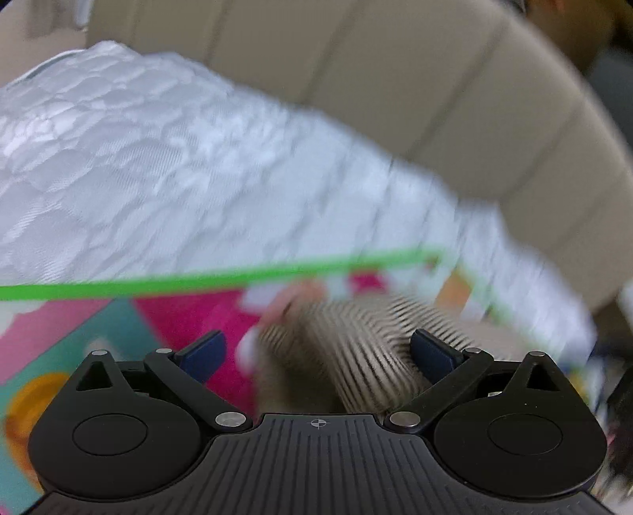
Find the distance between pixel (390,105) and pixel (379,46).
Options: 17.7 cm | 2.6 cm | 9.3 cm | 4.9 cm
9.3 cm

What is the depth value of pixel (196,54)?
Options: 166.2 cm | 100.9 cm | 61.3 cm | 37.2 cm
37.2 cm

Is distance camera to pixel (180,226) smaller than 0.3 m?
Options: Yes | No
Yes

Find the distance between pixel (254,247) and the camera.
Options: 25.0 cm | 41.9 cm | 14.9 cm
25.0 cm

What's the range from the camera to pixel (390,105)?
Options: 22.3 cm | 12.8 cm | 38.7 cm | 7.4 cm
38.7 cm

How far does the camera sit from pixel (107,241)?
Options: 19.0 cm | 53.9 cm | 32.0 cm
19.0 cm

